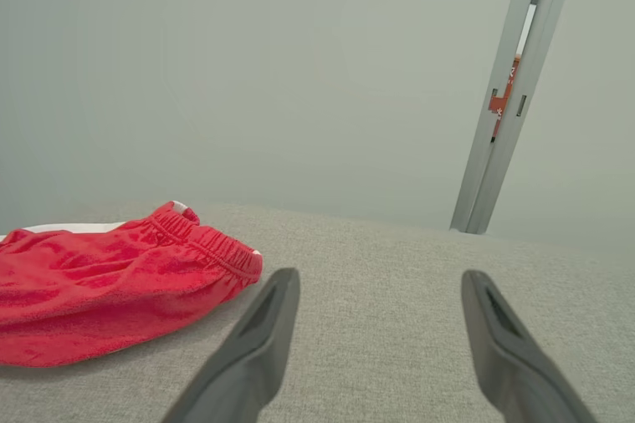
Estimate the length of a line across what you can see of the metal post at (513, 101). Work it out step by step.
Physical span ≈ 8.1 cm
Edge pixels: (485, 93), (530, 106)
Span in pixels = √((530 − 485)² + (106 − 93)²) = 47 px
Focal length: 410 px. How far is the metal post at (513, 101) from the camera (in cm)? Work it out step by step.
Distance from the camera = focal length × physical span ÷ span in pixels = 410 × 8.1 ÷ 47 = 70.7 cm
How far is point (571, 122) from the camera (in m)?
0.70
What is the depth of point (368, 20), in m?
0.63
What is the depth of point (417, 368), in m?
0.27
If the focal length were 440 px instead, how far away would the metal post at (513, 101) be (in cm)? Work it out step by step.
Distance from the camera = focal length × physical span ÷ span in pixels = 440 × 8.1 ÷ 47 = 75.8 cm
